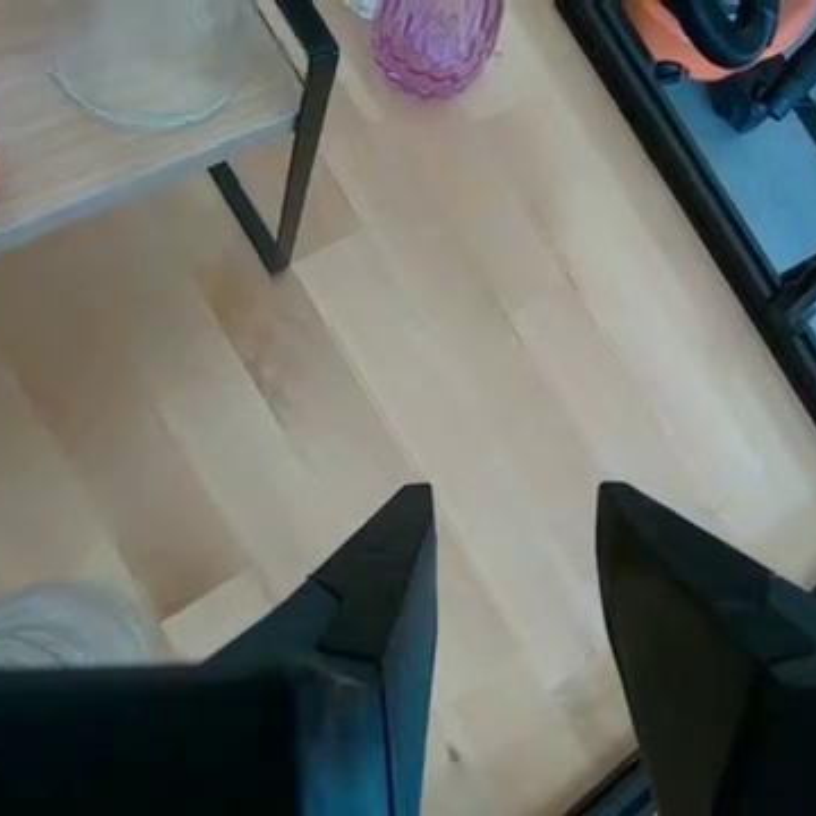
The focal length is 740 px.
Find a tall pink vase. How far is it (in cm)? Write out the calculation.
Location: (436, 35)
Opposite edges: (375, 48), (493, 48)
Span in pixels = 493 - 375 = 118 px
Real span: about 6.7 cm
Distance = focal length * real span / span in pixels = 740 * 6.7 / 118 = 42.0 cm
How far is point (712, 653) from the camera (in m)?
0.064
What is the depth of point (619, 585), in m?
0.089
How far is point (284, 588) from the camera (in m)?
0.356
